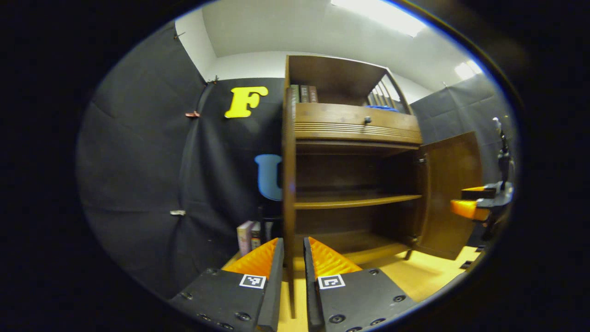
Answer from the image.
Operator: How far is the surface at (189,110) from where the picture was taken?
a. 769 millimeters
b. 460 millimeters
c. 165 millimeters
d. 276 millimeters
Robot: a
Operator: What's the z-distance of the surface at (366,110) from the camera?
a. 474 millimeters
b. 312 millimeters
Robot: a
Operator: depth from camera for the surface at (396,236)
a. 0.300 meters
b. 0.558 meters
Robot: b
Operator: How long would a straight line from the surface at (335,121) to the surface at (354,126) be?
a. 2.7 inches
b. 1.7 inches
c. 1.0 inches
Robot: a
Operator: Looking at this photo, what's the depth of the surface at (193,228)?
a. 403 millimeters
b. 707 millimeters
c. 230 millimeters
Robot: b
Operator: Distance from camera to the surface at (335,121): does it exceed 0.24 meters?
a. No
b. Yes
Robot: b
